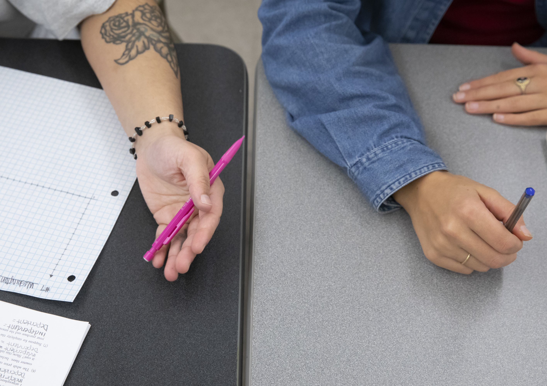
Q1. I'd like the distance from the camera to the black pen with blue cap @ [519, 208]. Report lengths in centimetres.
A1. approx. 41 cm

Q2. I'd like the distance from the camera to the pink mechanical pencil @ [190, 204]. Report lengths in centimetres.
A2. approx. 45 cm

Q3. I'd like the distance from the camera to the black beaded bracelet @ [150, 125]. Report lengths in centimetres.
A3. approx. 52 cm

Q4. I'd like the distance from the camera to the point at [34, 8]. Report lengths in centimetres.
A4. approx. 56 cm

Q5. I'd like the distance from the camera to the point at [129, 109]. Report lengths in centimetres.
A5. approx. 53 cm

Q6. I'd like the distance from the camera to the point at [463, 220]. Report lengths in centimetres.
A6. approx. 45 cm

